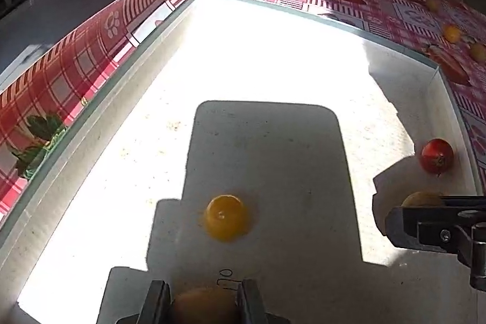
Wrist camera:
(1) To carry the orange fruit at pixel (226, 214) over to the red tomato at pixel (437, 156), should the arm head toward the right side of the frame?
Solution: yes
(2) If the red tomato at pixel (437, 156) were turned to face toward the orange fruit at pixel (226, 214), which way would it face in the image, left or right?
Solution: left
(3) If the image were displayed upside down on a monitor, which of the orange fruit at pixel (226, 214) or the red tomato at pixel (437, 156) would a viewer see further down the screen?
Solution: the red tomato
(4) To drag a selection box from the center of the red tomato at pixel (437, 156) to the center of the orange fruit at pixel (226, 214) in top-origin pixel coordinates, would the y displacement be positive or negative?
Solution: positive
